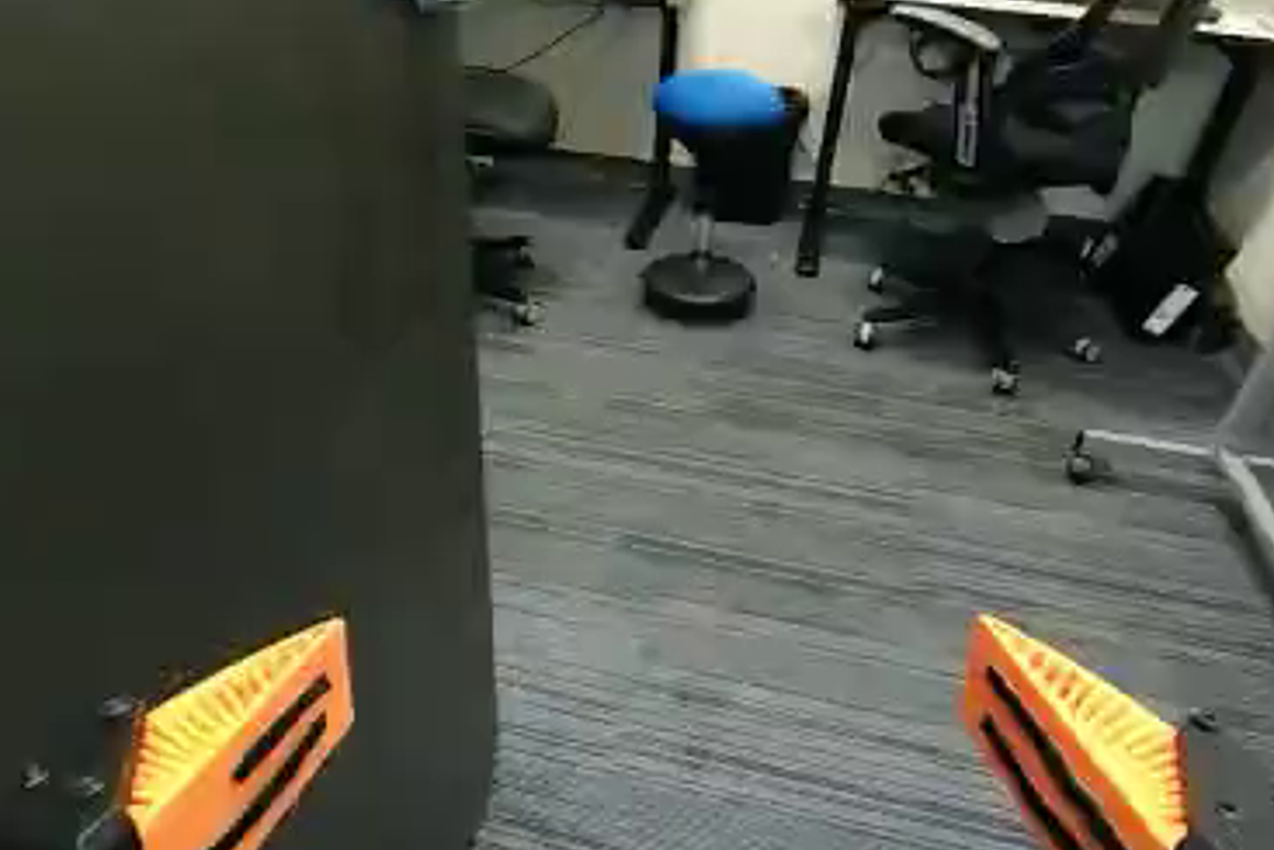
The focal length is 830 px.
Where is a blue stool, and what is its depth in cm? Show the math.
Pixel: (730, 119)
Edges: (718, 316), (732, 70)
Apparent size = √((732 - 718)² + (316 - 70)²) = 246 px
Physical size ≈ 59.7 cm
Distance = focal length × physical size / apparent size = 830 × 59.7 / 246 = 201.4 cm
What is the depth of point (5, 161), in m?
0.245
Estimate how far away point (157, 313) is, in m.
0.320
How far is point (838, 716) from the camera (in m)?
1.250
